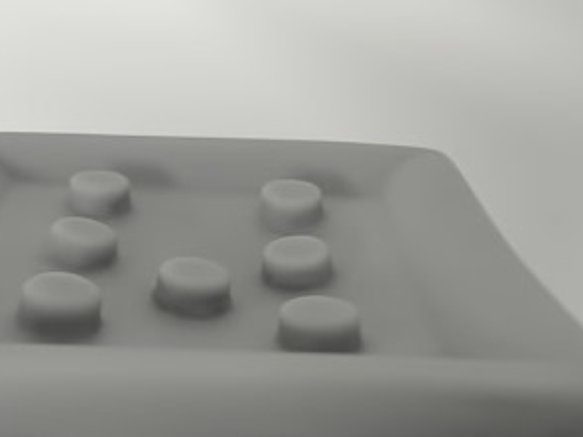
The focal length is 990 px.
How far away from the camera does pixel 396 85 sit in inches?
9.93

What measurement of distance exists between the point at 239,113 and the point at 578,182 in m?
0.09

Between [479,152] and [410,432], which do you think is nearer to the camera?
[410,432]

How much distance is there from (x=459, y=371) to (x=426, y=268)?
0.02 m

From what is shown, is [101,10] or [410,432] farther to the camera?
[101,10]

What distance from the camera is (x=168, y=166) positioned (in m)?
0.10

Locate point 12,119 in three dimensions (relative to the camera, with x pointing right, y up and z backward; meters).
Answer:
(-0.070, 0.025, -0.245)

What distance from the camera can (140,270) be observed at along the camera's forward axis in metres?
0.09

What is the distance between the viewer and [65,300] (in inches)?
2.94

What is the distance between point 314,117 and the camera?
0.829 feet

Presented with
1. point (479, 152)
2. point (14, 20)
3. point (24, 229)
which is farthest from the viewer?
point (479, 152)

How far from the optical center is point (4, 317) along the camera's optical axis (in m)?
0.07

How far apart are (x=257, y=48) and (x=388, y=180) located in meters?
0.15

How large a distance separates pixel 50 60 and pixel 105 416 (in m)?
0.19

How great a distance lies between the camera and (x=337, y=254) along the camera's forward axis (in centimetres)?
9.0

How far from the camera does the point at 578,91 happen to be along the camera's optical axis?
0.843 feet

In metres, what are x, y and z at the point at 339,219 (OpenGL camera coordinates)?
(0.005, 0.000, -0.098)

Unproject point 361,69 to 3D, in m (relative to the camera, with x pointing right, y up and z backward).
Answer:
(0.017, 0.037, -0.250)

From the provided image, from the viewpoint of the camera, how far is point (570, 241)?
0.885 ft

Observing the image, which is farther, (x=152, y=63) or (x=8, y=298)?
(x=152, y=63)

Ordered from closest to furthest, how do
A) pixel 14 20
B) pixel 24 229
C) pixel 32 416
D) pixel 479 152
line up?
pixel 32 416
pixel 24 229
pixel 14 20
pixel 479 152

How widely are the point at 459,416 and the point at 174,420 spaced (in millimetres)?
20
